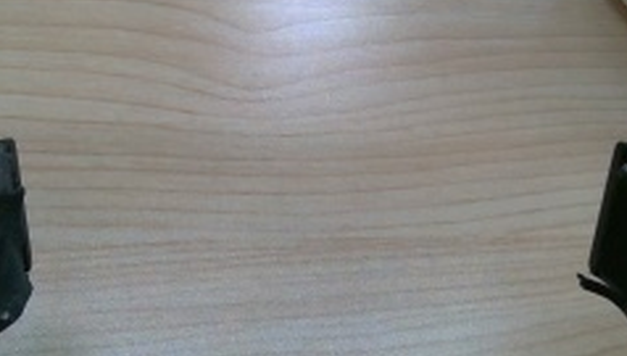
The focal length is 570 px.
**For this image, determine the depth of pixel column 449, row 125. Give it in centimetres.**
16.4

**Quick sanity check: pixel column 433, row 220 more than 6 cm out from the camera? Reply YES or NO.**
YES

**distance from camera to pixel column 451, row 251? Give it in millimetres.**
139

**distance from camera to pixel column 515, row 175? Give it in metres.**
0.159

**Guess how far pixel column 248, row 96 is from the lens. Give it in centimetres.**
15.3

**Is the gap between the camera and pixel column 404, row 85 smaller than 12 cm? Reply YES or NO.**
NO

